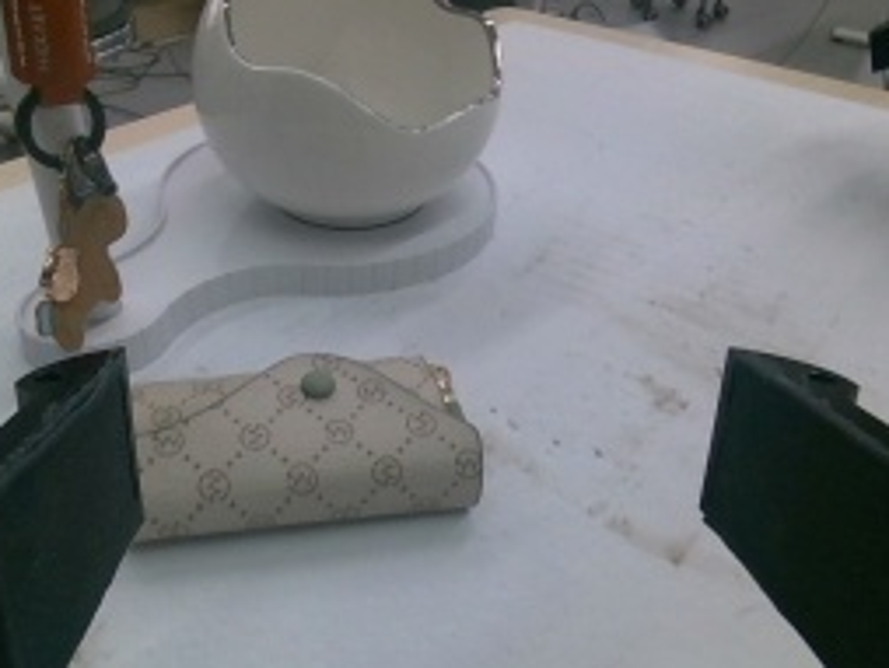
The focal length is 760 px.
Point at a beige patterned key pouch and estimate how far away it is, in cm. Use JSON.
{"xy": [313, 445], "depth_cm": 21.9}
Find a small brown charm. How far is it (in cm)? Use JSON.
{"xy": [71, 229], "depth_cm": 25.0}
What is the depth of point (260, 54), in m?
0.353
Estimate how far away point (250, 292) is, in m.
0.323
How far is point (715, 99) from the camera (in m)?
0.541
